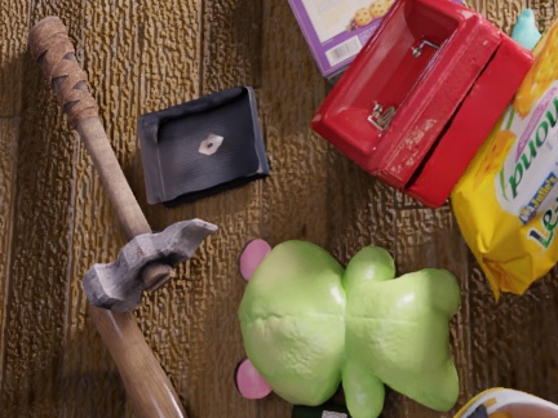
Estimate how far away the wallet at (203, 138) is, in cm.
108.2
